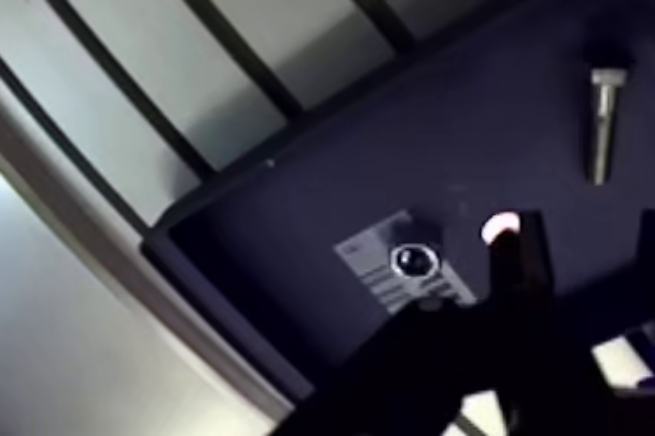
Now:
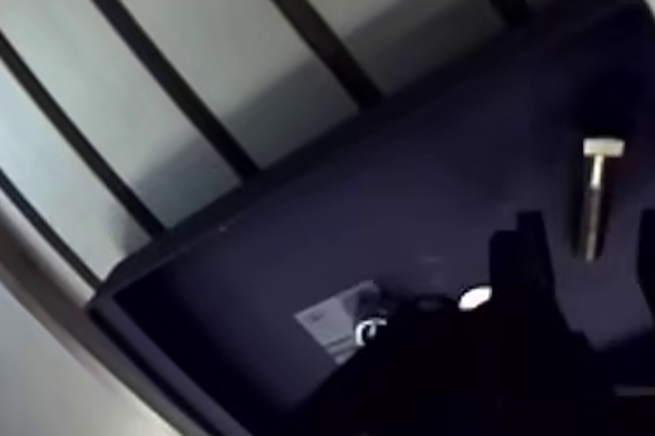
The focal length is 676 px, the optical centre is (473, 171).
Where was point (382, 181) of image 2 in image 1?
[417, 118]
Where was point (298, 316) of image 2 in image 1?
[337, 247]
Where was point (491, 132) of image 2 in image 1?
[511, 71]
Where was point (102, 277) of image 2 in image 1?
[150, 223]
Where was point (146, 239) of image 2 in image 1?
[195, 182]
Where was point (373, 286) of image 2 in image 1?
[407, 215]
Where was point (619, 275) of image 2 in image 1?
[625, 202]
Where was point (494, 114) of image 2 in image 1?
[514, 56]
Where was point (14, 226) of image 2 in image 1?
[68, 180]
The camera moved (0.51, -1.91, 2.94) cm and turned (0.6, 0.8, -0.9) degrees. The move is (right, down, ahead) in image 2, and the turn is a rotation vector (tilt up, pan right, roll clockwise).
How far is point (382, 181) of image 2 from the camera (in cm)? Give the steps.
Match in image 1: (417, 118)
Lens distortion: small
Corrected for the turn = (417, 118) rotated by (-0.6, -0.8, 0.9) degrees = (408, 124)
Shift in y = 124 - 181 = -57 px
Pixels from centre = 124 - 171 = -47 px
Depth = (focal length · move down - pixels from centre · move ahead) / shift = (676 · (-1.91) - (-47) · 2.94) / (-57) = (-1291.16 - (-138.18)) / (-57) = -1152.98 / (-57) = 20.2 cm
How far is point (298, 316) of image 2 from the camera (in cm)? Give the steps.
Match in image 1: (337, 247)
Lens distortion: too large to triangulate
Depth ≈ 23.0 cm
